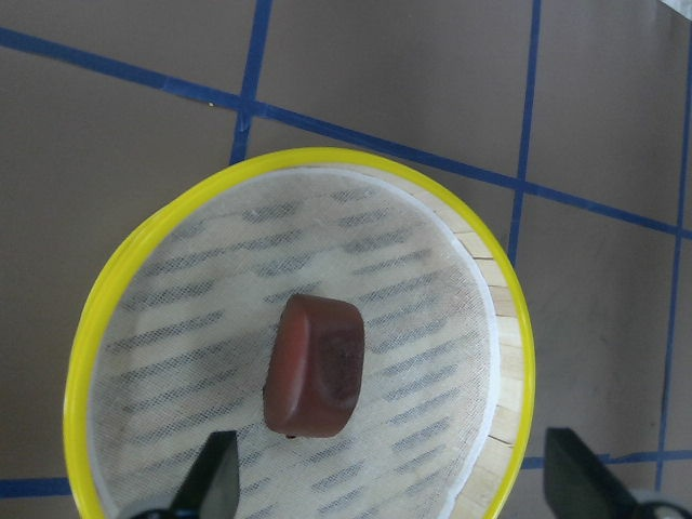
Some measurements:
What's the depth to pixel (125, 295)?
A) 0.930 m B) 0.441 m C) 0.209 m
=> C
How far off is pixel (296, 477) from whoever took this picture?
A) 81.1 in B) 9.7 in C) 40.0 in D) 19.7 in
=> B
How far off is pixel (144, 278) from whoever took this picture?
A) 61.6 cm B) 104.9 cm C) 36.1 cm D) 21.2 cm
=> D
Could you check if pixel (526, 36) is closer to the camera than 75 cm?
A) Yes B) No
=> A
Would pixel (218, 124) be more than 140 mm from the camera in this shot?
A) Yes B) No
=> A
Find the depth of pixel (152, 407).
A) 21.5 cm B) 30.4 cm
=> A
